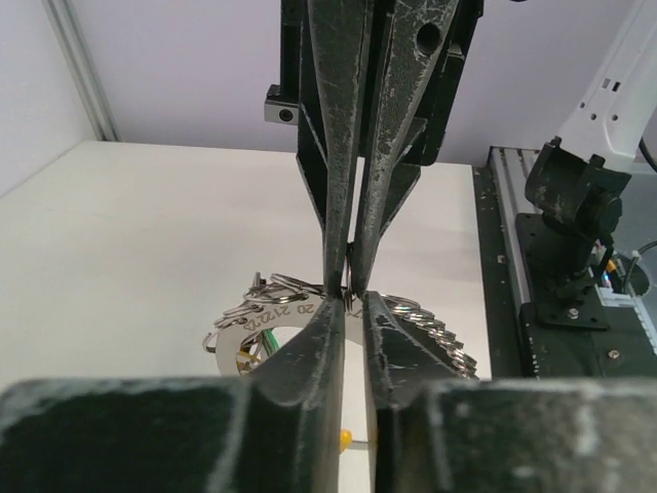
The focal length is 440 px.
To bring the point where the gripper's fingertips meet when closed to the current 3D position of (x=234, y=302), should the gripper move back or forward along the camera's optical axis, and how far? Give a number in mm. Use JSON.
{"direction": "forward", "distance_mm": 343}

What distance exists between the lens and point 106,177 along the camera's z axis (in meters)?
0.732

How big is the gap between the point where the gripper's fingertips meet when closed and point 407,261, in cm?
39.1

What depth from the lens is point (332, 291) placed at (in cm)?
13.9

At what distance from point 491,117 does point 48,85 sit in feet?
2.411

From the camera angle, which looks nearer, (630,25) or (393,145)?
(393,145)

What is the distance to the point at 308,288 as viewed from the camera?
0.157 m

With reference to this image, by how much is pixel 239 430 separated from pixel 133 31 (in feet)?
2.874

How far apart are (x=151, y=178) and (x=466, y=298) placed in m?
0.523

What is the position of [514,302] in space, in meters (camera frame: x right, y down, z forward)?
(0.207, 0.062, 0.478)

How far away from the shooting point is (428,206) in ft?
2.046

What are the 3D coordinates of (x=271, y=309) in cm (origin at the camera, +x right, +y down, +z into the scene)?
(-2.0, 2.2, 15.7)

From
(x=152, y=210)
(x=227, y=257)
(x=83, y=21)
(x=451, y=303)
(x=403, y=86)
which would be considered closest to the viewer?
(x=403, y=86)

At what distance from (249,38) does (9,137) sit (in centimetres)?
39.5

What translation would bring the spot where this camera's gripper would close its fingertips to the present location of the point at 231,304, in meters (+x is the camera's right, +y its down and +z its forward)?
(-0.113, 0.045, 0.342)

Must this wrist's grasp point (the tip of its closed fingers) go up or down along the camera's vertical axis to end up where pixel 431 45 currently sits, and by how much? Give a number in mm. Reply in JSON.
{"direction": "up", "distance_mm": 80}

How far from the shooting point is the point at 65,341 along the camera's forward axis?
46.3 centimetres

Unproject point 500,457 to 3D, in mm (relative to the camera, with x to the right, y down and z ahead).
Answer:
(12, 14, 29)

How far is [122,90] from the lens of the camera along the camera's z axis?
2.736ft

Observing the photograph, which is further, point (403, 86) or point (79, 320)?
point (79, 320)

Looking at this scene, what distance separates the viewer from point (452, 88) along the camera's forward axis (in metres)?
0.171

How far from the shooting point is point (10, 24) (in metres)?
0.685

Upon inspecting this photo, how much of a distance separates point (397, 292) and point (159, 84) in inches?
23.62

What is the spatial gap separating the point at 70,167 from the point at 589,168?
30.16 inches

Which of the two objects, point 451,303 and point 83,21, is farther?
point 83,21

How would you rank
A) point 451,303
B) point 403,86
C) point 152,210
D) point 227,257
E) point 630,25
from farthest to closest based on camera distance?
1. point 152,210
2. point 227,257
3. point 451,303
4. point 630,25
5. point 403,86

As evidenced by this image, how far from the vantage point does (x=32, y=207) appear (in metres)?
0.666
